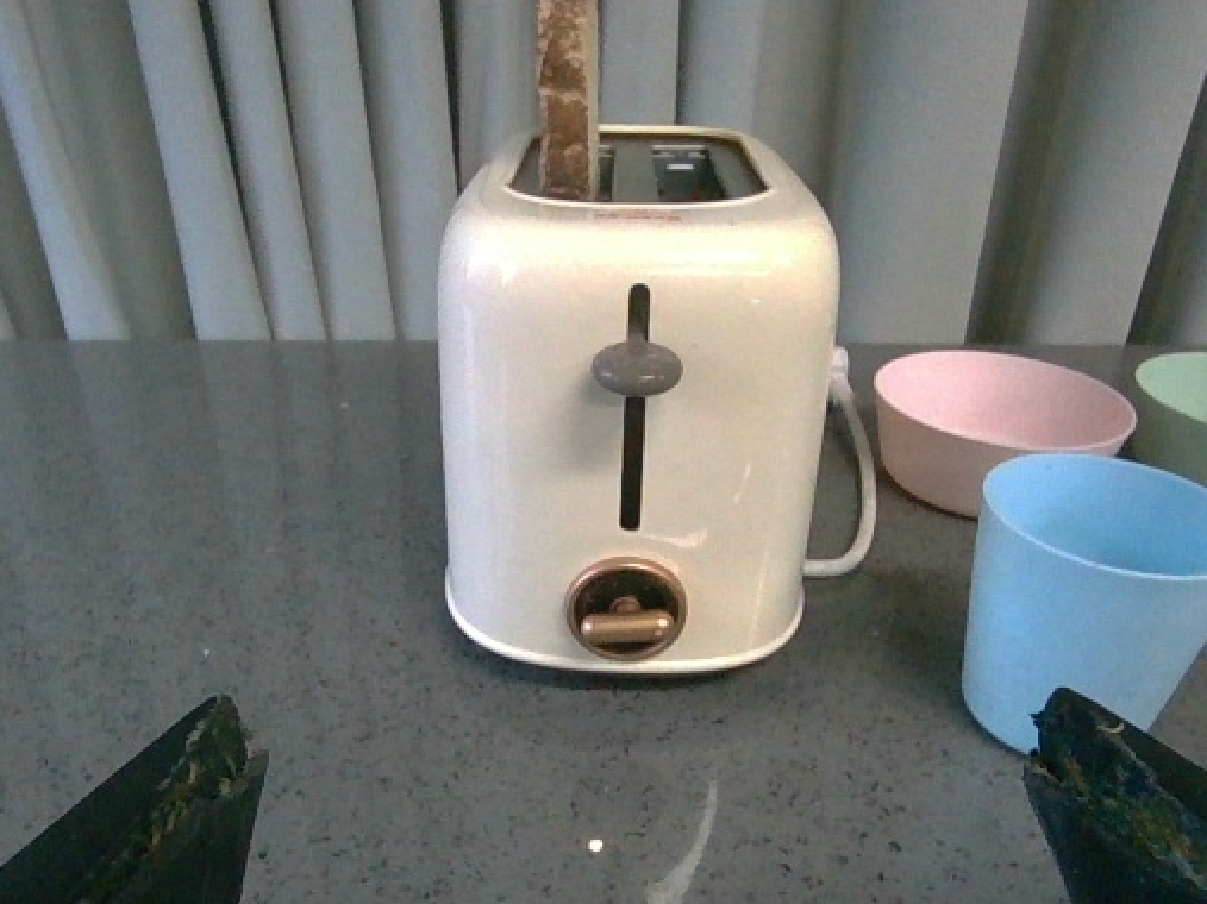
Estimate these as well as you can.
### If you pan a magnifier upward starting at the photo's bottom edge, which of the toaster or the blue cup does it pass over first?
the blue cup

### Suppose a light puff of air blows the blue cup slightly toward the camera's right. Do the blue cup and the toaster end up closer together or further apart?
further apart

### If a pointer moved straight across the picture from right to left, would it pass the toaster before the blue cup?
no

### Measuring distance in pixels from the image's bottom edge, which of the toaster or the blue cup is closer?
the blue cup

